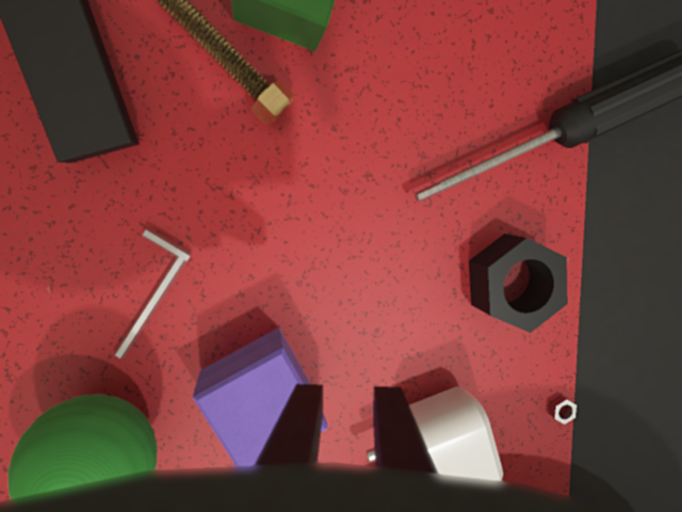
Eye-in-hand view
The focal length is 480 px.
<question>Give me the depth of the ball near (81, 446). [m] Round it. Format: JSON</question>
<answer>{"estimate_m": 0.14}</answer>
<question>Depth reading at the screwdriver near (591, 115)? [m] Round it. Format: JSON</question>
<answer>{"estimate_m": 0.18}</answer>
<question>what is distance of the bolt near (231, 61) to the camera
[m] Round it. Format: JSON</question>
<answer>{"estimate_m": 0.16}</answer>
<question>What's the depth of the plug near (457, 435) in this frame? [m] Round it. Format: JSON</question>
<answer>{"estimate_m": 0.18}</answer>
